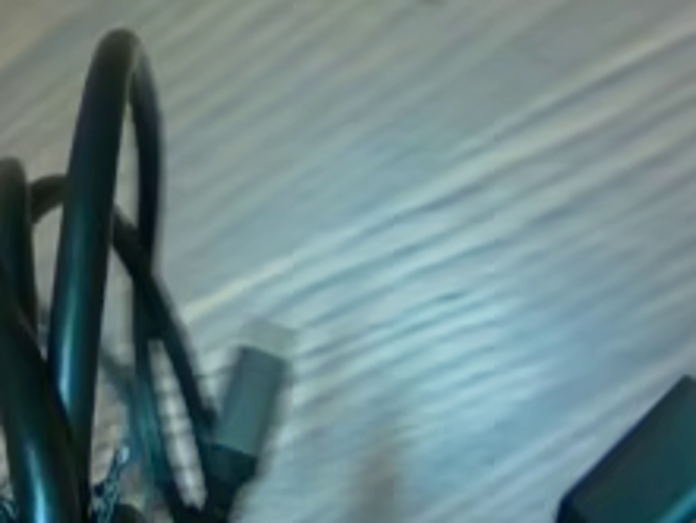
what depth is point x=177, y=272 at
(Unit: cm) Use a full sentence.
Measured from the camera, point x=177, y=272 is 32.8 cm away.

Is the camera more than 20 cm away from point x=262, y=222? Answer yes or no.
Yes.

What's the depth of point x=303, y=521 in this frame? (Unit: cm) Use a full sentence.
The photo places point x=303, y=521 at a depth of 30.6 cm.

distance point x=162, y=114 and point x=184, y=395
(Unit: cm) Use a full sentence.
The 3D distance between point x=162, y=114 and point x=184, y=395 comes to 9.6 cm.

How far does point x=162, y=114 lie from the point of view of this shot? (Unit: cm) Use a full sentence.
The distance between the lens and point x=162, y=114 is 34.3 cm.

